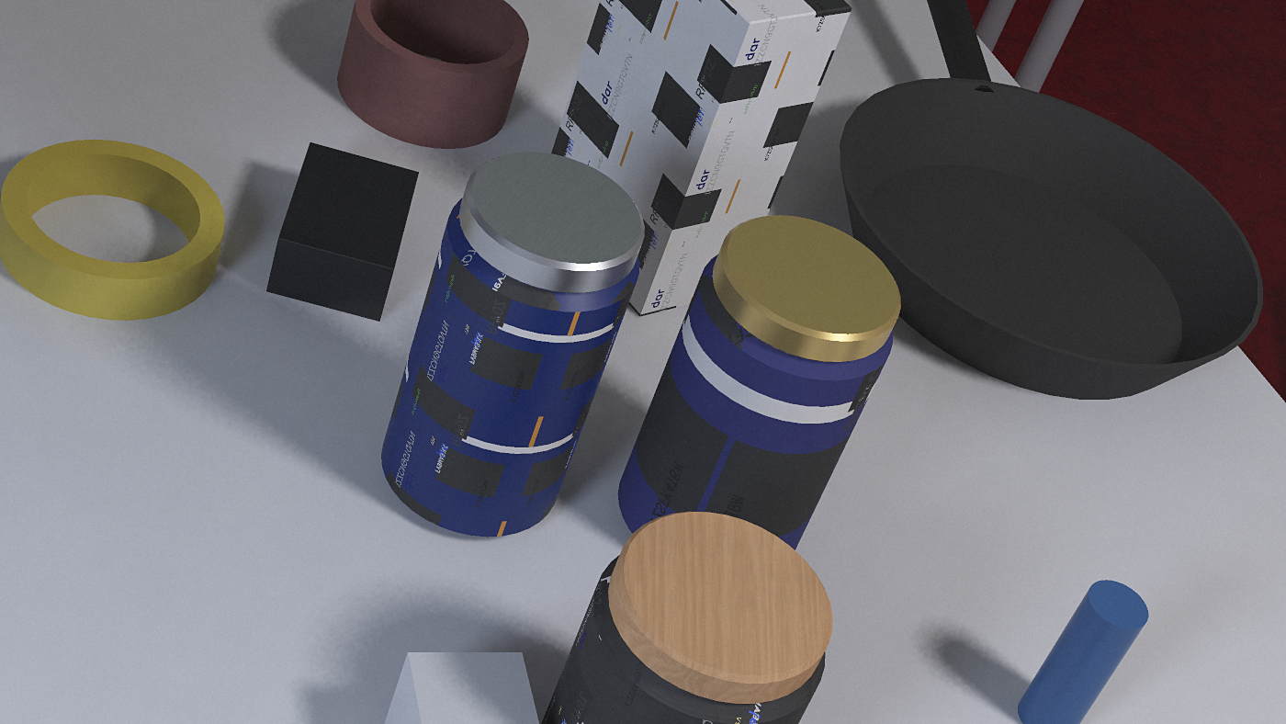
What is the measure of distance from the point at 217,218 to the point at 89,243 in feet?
0.193

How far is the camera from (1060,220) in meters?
1.216

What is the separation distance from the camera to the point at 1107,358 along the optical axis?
112.8cm

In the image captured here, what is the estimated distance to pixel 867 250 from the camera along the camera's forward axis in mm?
884

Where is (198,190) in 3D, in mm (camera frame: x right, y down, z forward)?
(-204, -79, 986)

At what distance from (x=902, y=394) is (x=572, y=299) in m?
0.289

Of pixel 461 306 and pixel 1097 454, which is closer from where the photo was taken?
pixel 461 306

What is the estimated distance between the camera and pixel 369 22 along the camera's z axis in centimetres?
108.5

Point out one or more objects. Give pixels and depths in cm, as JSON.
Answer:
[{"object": "pan", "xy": [1042, 232], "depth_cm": 120.1}, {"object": "cylinder", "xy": [1085, 655], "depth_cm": 88.1}]

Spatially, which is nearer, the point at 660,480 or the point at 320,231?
the point at 660,480

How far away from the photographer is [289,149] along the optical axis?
106.9 centimetres

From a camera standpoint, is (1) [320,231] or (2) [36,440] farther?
(1) [320,231]

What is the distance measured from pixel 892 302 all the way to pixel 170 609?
309 millimetres

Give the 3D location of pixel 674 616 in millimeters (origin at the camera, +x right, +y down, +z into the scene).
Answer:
(11, 88, 747)

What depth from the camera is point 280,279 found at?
0.979 metres

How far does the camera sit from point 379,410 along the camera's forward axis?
948 millimetres

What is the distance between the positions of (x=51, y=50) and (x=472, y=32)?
0.219 metres

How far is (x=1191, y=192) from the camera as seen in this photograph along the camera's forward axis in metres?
1.208
